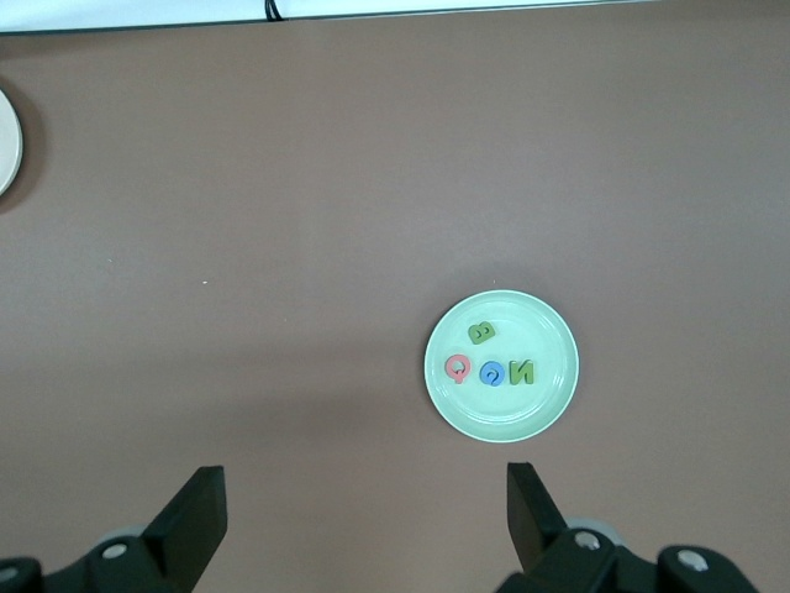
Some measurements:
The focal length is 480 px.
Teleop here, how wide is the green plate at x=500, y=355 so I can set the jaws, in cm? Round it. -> 20 centimetres
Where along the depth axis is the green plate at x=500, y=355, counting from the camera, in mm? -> 629 millimetres
